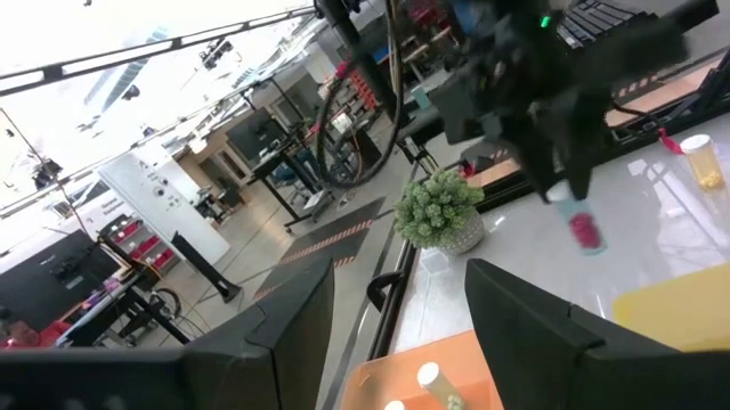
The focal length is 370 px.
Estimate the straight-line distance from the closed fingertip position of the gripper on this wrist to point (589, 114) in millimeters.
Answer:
211

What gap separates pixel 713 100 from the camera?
1.664 ft

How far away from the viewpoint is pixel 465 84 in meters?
0.262

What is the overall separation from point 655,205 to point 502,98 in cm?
34.0

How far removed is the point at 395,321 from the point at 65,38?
13.381ft

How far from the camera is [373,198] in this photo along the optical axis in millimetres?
3954

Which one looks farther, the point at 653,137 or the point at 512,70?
the point at 653,137

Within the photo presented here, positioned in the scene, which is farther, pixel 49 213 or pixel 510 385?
pixel 49 213

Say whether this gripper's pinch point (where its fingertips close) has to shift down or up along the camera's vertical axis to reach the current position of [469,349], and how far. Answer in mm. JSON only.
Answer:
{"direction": "down", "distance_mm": 140}

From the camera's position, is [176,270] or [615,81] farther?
[176,270]

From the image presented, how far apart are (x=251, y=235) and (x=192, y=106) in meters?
1.937

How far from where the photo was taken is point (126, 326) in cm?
349.2

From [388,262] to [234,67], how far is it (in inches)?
146.64

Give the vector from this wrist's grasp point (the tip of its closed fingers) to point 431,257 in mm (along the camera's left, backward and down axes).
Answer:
(-108, -582, 73)

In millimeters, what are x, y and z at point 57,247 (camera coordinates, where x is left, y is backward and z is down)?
(2275, -2669, 285)

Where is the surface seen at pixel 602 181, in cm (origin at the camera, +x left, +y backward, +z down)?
(-35.5, -55.5, -4.1)

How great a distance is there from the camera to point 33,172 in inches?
156.46

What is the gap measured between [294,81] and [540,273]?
16.910 ft

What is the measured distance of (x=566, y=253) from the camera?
492 millimetres

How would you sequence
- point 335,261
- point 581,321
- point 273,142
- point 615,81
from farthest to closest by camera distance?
1. point 273,142
2. point 335,261
3. point 615,81
4. point 581,321

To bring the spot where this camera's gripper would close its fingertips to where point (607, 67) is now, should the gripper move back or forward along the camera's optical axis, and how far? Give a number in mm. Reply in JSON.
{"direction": "forward", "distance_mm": 108}

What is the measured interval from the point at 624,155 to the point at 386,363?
0.481 m

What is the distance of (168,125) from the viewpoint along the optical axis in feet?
15.794

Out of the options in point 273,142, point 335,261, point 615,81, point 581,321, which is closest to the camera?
point 581,321

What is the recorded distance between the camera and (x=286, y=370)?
0.064 m

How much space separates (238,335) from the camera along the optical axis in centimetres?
6.2

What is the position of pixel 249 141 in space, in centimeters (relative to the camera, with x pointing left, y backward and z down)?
(148.5, -458.6, -83.5)
